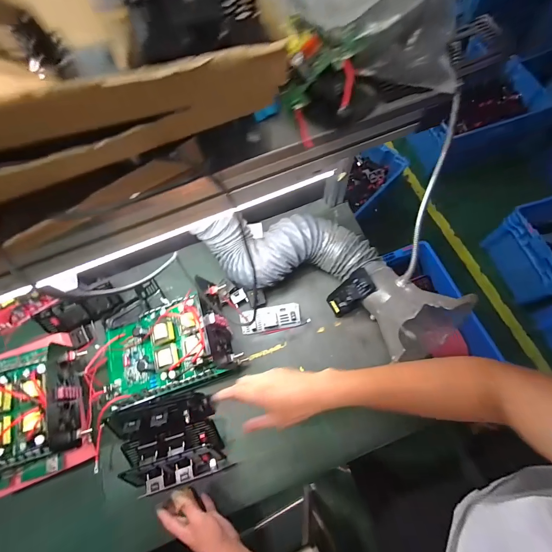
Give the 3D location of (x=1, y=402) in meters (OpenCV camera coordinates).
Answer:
(-0.514, 0.237, 0.553)

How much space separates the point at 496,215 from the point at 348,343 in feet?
6.229

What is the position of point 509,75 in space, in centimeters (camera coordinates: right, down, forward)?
(122.1, -105.2, 154.9)

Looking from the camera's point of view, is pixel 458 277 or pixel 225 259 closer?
pixel 225 259

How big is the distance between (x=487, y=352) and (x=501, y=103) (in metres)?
1.357

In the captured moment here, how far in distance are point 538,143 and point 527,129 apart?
99mm

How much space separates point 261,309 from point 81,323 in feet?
1.466

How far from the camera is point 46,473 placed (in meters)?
0.584

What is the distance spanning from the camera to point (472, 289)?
4.882 ft

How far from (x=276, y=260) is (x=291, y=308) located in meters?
0.150

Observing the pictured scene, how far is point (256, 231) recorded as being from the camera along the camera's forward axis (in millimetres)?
799

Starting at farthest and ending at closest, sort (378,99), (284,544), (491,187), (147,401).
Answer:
(491,187) → (284,544) → (147,401) → (378,99)

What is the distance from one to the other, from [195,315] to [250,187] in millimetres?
320

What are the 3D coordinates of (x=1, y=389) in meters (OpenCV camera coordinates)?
(-0.516, 0.212, 0.555)

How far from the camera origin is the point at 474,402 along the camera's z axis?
34.7cm

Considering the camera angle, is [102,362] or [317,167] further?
[102,362]

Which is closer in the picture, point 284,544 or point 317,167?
point 317,167

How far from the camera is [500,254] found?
1.397 metres

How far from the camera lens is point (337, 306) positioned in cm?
67.3

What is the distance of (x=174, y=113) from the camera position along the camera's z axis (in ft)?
0.739

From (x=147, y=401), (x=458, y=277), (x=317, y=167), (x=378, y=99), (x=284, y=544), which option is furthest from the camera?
(x=458, y=277)

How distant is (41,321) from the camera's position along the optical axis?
698mm

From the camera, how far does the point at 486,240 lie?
57.11 inches
